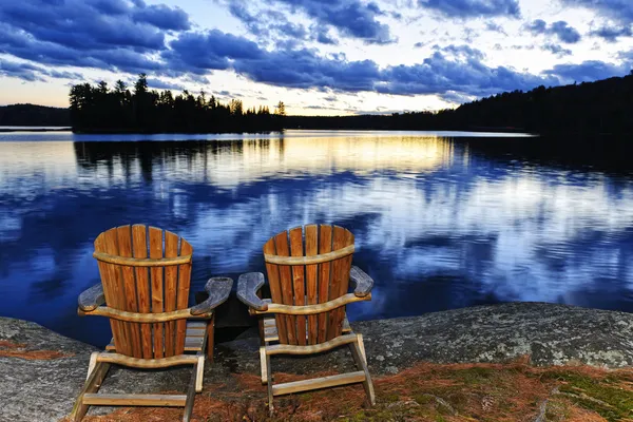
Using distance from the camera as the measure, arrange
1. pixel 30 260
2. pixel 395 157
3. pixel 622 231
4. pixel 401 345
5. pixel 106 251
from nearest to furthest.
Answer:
pixel 106 251 → pixel 401 345 → pixel 30 260 → pixel 622 231 → pixel 395 157

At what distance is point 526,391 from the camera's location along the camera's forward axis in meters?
4.29

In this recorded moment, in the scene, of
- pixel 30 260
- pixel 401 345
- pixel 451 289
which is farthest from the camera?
pixel 30 260

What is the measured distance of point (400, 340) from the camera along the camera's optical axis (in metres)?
5.92

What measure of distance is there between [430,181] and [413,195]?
7.15 m

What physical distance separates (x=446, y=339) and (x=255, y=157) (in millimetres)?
49694

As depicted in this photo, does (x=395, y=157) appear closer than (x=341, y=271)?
No

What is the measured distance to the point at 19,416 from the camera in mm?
4004

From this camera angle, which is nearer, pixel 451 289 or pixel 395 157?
pixel 451 289

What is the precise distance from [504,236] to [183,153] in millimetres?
48159

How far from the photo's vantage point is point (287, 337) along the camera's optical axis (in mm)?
4414

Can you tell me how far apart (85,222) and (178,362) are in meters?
16.5

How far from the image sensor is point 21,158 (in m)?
48.2

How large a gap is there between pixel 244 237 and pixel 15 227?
9.21 meters

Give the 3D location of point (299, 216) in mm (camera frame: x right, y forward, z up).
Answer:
(-763, 19609, -254)

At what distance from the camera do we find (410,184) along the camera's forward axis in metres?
30.9

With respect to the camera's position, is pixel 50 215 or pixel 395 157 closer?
pixel 50 215

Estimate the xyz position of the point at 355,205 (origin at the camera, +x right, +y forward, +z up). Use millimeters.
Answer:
(1942, 22562, 293)

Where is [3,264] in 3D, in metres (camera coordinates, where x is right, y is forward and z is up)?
(-8.72, 12.47, -1.48)

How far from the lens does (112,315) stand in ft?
13.4

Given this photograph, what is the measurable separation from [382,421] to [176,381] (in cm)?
241

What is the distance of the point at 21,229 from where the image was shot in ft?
55.5

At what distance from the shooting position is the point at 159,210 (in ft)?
69.5
